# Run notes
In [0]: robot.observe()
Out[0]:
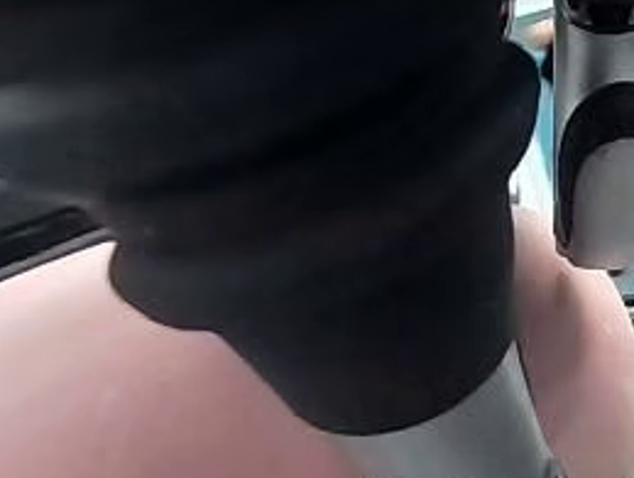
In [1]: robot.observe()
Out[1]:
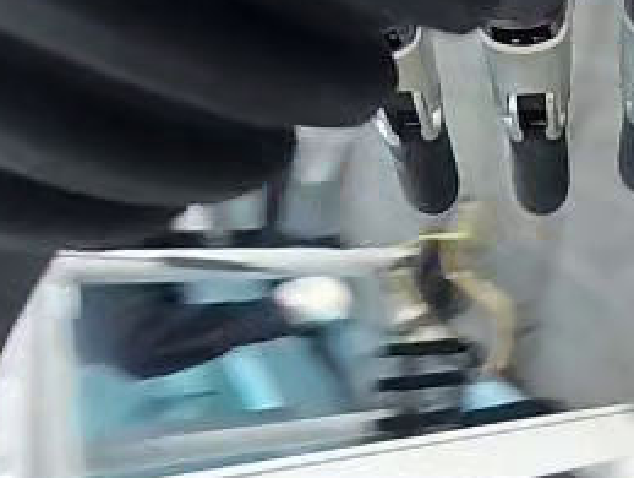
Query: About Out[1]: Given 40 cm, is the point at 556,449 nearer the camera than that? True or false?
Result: False.
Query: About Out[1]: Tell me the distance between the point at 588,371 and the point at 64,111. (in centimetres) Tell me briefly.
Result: About 97.9 cm apart.
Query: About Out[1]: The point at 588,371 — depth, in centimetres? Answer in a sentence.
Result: It's about 96.2 cm away.
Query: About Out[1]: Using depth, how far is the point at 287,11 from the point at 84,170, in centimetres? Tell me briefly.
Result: Somewhere around 2.9 cm.
